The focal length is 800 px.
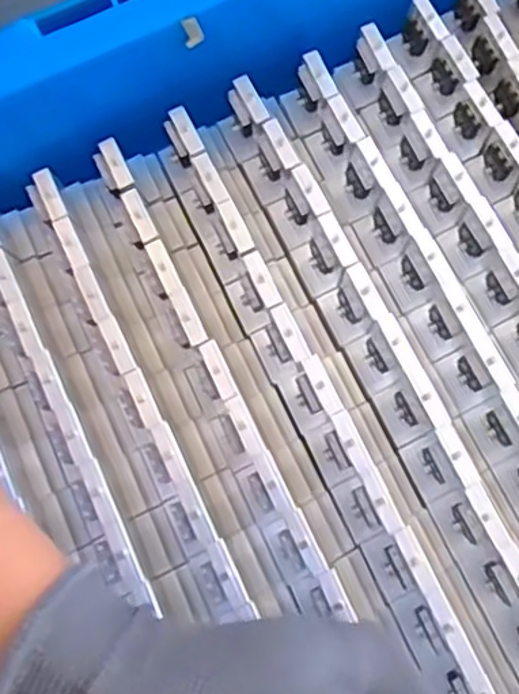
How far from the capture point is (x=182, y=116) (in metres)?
0.35

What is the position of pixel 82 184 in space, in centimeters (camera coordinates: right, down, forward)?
(-8.5, -8.0, 38.8)

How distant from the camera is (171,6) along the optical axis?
0.33 metres

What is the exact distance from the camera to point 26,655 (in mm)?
230

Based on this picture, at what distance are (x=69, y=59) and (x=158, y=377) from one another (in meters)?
0.14

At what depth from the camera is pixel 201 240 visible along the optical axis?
381mm

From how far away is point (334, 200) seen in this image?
0.38 m

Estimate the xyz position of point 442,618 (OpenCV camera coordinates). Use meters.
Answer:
(0.069, 0.097, 0.317)

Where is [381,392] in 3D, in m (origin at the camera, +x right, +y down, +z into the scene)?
(0.055, 0.018, 0.361)

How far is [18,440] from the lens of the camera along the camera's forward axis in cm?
37.0

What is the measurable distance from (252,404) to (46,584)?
145 millimetres

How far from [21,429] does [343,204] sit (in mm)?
177

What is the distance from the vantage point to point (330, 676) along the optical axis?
0.23m

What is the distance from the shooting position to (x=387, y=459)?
1.195ft

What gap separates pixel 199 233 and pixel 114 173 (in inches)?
1.99

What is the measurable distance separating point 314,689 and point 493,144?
0.789ft

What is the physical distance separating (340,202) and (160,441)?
0.14 meters

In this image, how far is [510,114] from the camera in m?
0.37
